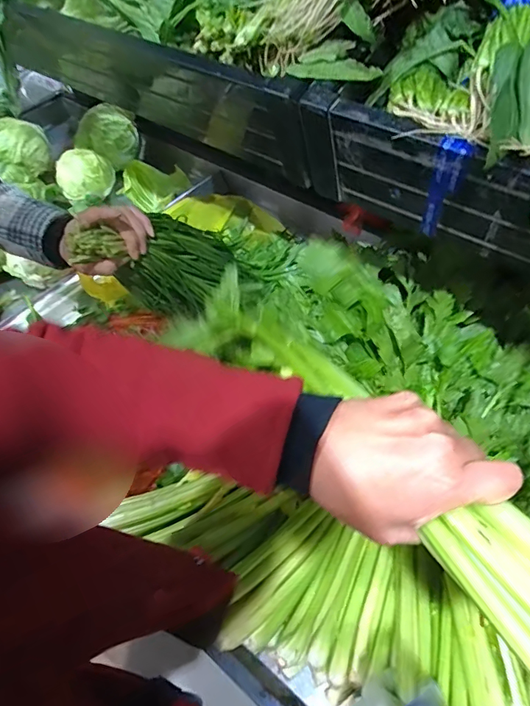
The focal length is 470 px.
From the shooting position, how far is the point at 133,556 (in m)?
0.28

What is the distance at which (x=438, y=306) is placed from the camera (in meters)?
0.66

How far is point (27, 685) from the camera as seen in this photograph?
0.796 feet

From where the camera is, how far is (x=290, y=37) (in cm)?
49.5

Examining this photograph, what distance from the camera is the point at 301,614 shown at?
1.768 ft

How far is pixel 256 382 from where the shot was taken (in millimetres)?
291

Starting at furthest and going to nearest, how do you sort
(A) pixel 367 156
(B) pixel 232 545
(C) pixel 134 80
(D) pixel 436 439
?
(C) pixel 134 80 > (B) pixel 232 545 > (A) pixel 367 156 > (D) pixel 436 439

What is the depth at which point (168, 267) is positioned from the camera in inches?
24.40

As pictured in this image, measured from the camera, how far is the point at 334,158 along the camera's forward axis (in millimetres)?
506

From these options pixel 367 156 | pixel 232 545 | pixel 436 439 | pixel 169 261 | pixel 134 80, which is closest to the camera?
pixel 436 439

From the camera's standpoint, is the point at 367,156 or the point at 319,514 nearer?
the point at 367,156

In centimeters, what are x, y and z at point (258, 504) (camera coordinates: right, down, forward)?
(-0.8, 18.9, 58.8)

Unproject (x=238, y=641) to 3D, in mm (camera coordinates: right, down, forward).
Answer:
(-27, 302, 497)

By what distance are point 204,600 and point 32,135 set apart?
1294mm

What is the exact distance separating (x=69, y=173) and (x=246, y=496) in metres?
1.00

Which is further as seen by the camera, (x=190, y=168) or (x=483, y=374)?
(x=190, y=168)

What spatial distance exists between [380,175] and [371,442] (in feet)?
1.10

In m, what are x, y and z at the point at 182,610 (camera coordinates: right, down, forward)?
(-0.054, 0.170, 0.312)

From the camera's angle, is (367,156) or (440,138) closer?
(440,138)

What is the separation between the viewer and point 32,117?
1.46m

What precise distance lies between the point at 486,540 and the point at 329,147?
0.40 meters

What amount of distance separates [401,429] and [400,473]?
0.02 m

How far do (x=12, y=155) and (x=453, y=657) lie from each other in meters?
1.36
